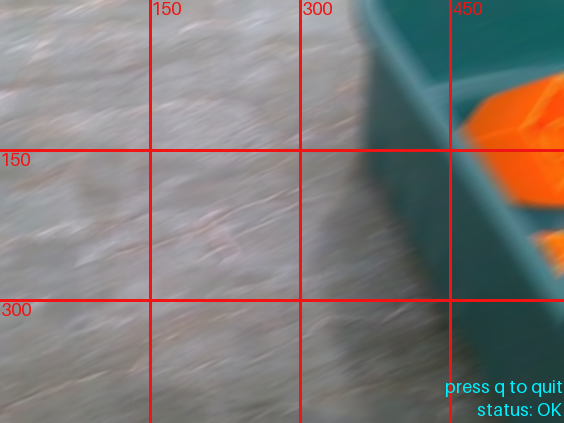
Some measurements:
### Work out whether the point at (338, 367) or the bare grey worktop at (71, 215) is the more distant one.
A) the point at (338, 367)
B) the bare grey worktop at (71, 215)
B)

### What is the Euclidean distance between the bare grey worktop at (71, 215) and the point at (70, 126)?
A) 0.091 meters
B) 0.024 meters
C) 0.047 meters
C)

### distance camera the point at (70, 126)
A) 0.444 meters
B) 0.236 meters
B)

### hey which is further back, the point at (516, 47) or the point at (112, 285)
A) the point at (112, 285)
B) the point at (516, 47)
B)

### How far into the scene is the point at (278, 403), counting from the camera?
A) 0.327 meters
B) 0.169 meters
B)

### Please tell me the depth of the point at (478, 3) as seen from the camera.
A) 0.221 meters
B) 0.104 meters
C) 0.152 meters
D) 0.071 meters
A)

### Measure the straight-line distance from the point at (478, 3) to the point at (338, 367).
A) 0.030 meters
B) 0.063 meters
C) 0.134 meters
C)

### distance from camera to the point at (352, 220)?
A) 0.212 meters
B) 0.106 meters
A)

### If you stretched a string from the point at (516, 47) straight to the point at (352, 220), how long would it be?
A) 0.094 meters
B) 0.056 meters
A)

